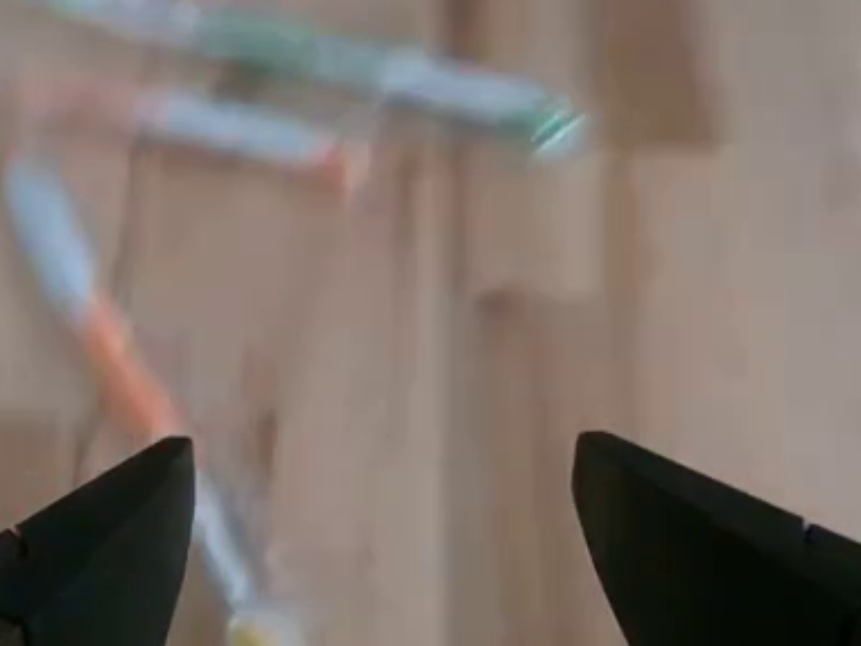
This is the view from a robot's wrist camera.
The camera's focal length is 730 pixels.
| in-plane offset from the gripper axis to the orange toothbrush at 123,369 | 2.6 inches left and 0.9 inches down |
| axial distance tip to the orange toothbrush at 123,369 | 3.4 inches |
